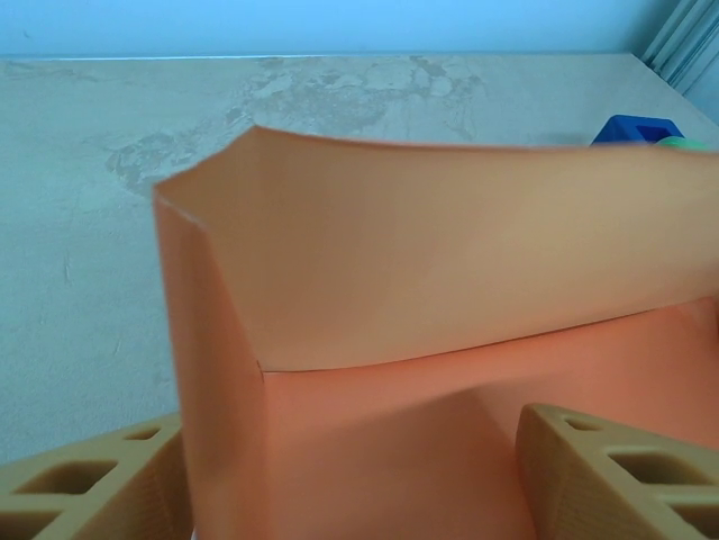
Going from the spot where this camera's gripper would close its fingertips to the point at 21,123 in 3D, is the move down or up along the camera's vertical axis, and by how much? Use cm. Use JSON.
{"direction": "up", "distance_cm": 14.7}

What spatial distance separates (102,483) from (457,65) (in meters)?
0.535

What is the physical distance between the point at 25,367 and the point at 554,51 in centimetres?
73.6

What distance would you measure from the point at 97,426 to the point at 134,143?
8.76 inches

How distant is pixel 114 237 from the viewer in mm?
290

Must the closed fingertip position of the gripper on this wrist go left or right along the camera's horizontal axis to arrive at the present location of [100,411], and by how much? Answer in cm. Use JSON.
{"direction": "left", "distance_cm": 13.3}

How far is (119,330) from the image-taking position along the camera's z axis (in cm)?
25.3

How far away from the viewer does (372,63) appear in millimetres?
477

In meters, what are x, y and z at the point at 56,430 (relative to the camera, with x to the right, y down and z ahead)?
(-0.149, 0.082, 0.217)

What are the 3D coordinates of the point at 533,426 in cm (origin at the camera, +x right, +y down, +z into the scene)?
(3.6, 3.2, 8.7)

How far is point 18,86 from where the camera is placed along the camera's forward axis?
365 mm

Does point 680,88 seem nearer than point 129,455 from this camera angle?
No

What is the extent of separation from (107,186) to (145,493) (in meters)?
0.300

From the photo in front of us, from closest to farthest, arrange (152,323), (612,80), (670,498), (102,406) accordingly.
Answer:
(670,498)
(102,406)
(152,323)
(612,80)

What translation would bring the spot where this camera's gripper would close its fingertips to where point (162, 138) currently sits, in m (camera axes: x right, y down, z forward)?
(-0.157, -0.138, 0.259)

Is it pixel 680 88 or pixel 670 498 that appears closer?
pixel 670 498

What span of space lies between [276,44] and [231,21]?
0.184ft

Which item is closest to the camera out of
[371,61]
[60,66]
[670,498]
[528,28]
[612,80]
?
[670,498]

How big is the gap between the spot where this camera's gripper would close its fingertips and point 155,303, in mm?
212

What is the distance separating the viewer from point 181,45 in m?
0.480

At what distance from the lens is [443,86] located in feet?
1.548

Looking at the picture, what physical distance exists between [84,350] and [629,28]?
0.818m

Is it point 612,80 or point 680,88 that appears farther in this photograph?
point 680,88

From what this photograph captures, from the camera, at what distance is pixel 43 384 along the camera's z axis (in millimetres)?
228

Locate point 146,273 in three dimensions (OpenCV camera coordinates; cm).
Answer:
(-13.3, 0.4, 27.7)

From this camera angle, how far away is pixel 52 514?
0.059 m

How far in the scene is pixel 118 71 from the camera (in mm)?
398
